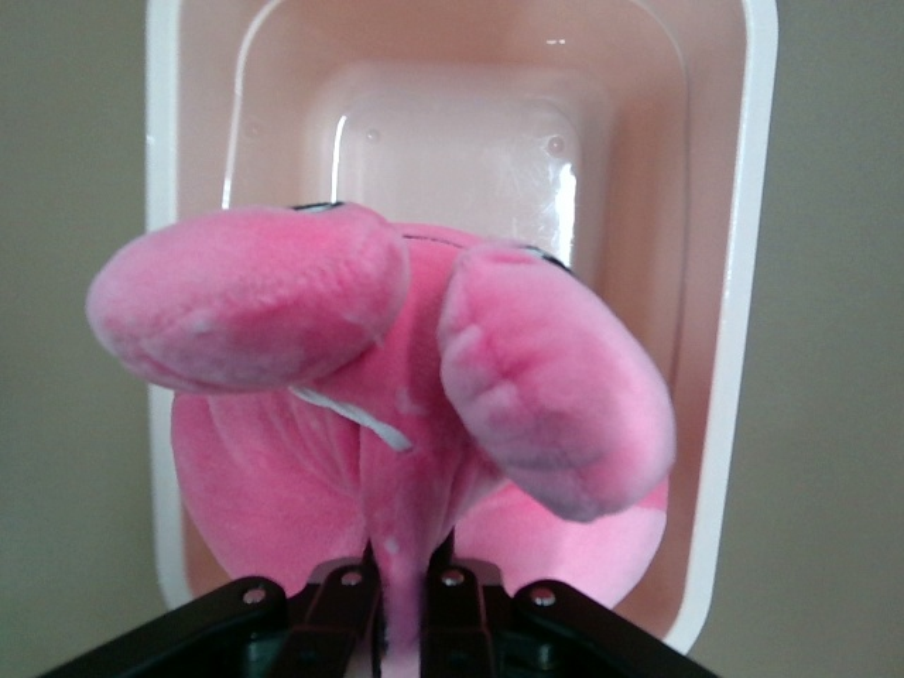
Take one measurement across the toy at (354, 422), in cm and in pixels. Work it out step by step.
Physical size ~ 13.2 cm
Edge pixels: (177, 466), (642, 352)
Apparent size = sqrt((642 - 177)**2 + (466 - 352)**2) = 479 px
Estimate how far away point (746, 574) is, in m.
0.372
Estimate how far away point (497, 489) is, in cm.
14.3
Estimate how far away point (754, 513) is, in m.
0.366
